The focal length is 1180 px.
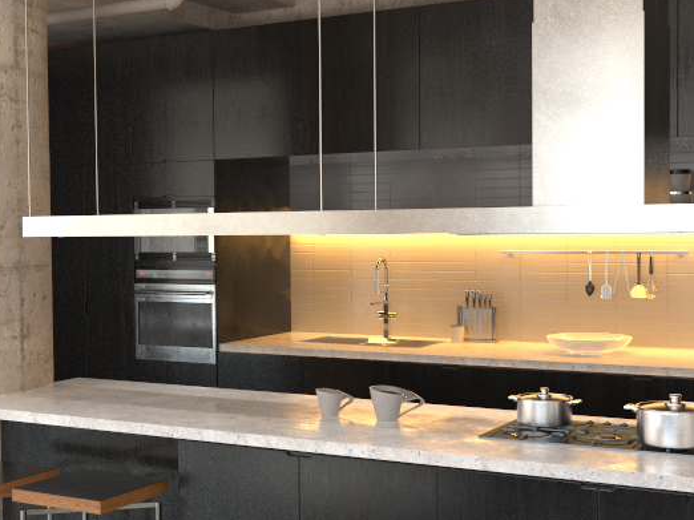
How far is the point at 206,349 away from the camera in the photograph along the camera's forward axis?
7.80 metres

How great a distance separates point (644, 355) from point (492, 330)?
1.10 meters

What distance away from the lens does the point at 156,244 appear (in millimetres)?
7972

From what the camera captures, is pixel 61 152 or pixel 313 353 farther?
pixel 61 152

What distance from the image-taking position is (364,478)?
424 cm

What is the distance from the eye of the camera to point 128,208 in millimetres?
8063

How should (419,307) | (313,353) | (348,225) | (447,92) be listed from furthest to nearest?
(419,307) > (313,353) > (447,92) > (348,225)

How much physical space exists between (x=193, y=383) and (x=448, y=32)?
9.30 feet

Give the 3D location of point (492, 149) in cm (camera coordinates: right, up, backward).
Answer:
(86, 66, -722)

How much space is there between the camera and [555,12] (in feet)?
13.7

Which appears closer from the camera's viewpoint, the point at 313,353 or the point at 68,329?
the point at 313,353

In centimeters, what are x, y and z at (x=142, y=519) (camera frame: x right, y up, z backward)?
(-89, -114, -510)

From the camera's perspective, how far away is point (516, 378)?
6862 mm

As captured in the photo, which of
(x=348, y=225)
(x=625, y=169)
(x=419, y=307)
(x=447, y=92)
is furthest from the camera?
(x=419, y=307)

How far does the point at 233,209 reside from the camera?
26.1 ft

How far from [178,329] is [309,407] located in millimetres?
2978

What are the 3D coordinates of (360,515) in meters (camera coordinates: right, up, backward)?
(0.05, -0.92, -4.25)

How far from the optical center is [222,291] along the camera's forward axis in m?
7.83

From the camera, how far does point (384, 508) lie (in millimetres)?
4208

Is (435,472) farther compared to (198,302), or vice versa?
(198,302)

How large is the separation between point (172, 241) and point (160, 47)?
1.31 m

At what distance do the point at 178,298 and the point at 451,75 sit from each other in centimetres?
237

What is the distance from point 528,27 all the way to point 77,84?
3.26 m
